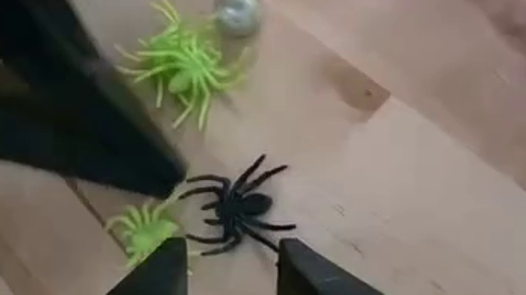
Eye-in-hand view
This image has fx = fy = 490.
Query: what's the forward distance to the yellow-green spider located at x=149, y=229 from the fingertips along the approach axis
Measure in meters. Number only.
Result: 0.042
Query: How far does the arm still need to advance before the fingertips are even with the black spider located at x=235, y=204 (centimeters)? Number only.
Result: 3.5
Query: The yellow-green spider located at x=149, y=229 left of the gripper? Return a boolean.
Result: True
